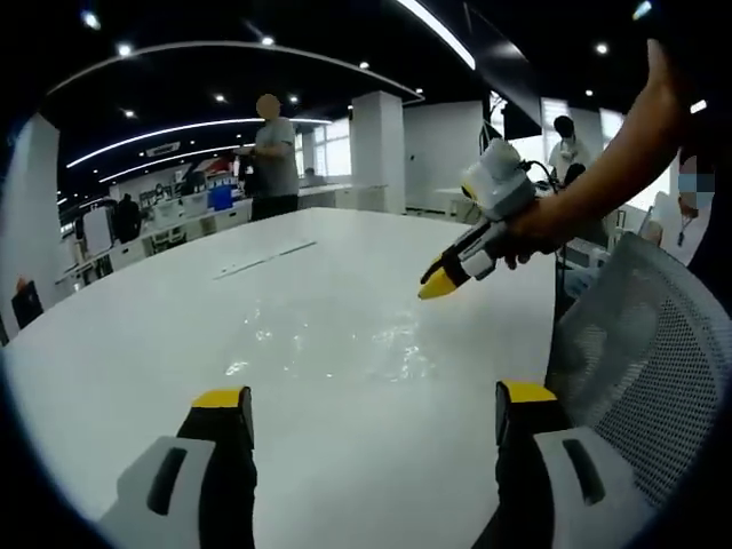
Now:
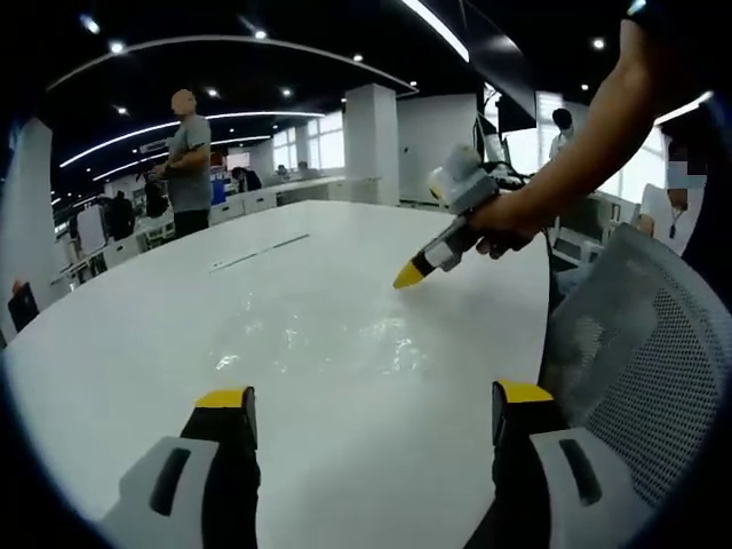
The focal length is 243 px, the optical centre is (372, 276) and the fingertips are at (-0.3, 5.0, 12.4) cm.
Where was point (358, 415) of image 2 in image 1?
[366, 422]
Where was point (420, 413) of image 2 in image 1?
[427, 420]
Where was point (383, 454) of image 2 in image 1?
[389, 460]
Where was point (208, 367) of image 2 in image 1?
[215, 372]
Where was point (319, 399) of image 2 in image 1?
[326, 405]
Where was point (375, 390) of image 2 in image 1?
[383, 397]
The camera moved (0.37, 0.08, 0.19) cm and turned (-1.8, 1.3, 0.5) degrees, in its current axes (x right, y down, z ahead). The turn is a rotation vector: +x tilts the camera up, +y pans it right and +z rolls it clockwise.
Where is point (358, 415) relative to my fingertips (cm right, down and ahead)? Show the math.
Match in image 1: (366, 422)
Lens distortion: too large to triangulate
Depth ≈ 17.5 cm
Right of the camera ≈ -1.1 cm
Down from the camera ≈ 11.4 cm
Offset = (right, down, depth) - fingertips = (-1.1, 11.4, 17.5) - (-0.3, 5.0, 12.4) = (-0.8, 6.4, 5.1) cm
Would closing now pinch that exact spot? no
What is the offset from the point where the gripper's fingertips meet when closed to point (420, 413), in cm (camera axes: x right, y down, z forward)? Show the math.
Match in image 1: (427, 420)
Lens distortion: too large to triangulate
Depth ≈ 17.4 cm
Right of the camera ≈ 3.9 cm
Down from the camera ≈ 11.3 cm
Offset = (right, down, depth) - fingertips = (3.9, 11.3, 17.4) - (-0.3, 5.0, 12.4) = (4.2, 6.3, 5.0) cm
Would closing now pinch that exact spot? no
